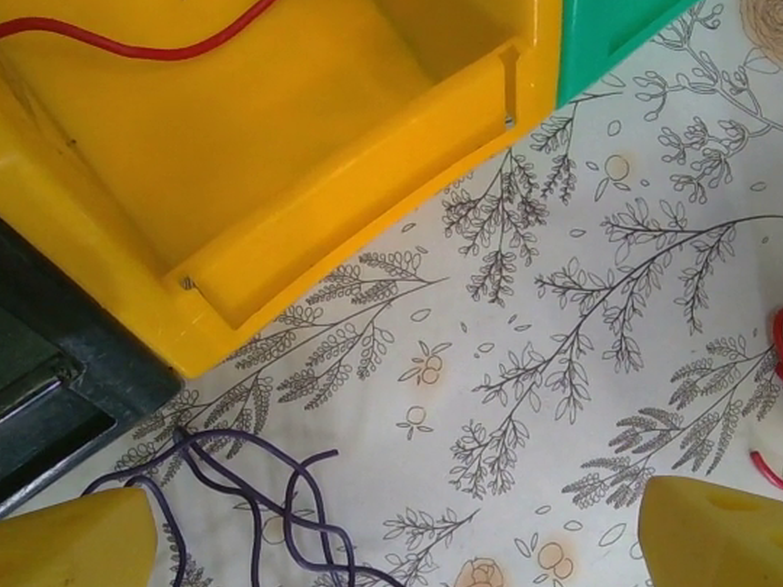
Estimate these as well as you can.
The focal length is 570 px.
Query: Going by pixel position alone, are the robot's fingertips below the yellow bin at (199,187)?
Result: Yes
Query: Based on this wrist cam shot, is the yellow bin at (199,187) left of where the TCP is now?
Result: Yes
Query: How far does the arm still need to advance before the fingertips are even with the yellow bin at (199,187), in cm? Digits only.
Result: 8.8
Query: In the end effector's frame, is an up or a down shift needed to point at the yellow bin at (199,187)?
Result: up
